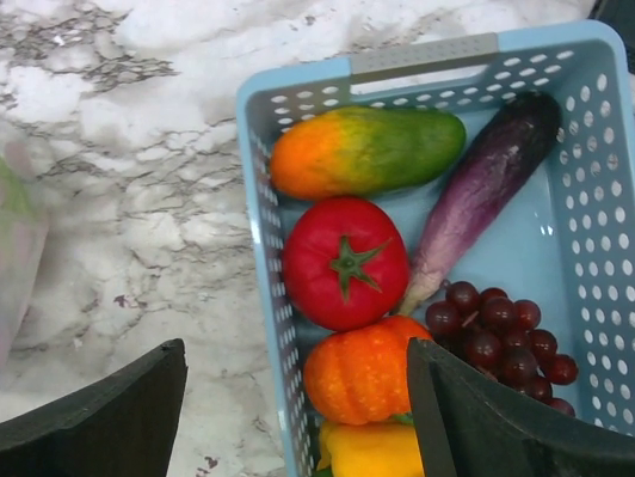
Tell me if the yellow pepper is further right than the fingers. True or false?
True.
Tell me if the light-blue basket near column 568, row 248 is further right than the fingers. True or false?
True.
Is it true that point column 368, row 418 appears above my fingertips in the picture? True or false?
False.
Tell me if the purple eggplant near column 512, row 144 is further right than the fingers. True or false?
True.
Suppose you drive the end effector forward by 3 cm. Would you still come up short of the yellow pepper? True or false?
False.
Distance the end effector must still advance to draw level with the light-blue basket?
Around 14.1 cm.
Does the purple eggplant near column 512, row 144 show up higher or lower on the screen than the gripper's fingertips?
Higher.
